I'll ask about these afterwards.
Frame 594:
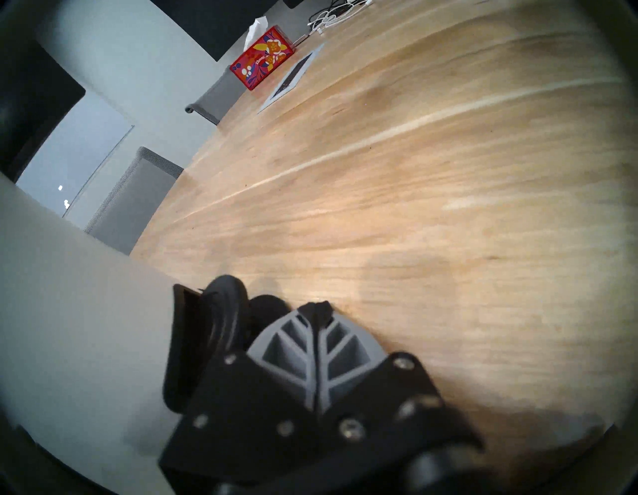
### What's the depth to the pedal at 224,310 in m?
0.109

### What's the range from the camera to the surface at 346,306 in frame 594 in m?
0.115

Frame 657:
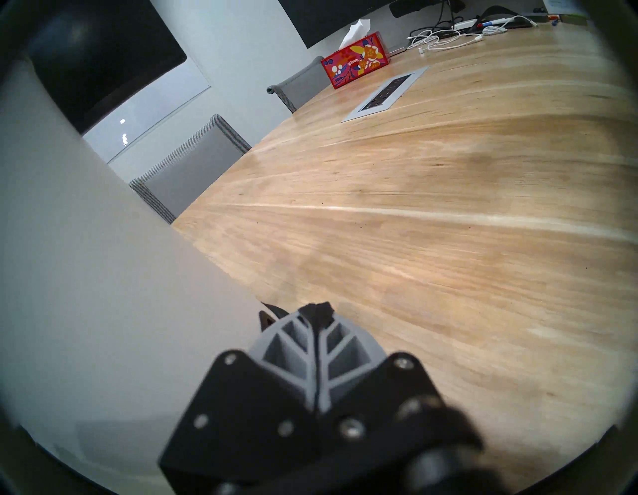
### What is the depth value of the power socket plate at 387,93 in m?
0.500

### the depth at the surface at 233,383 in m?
0.066

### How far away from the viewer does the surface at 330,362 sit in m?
0.078

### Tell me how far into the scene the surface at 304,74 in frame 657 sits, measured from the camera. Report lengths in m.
1.108

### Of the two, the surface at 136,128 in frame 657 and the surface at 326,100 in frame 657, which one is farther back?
surface at 136,128 in frame 657

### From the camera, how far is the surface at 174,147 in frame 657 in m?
2.191

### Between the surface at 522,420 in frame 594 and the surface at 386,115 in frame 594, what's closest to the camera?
surface at 522,420 in frame 594

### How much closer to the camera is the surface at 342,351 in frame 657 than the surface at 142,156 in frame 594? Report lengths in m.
0.764

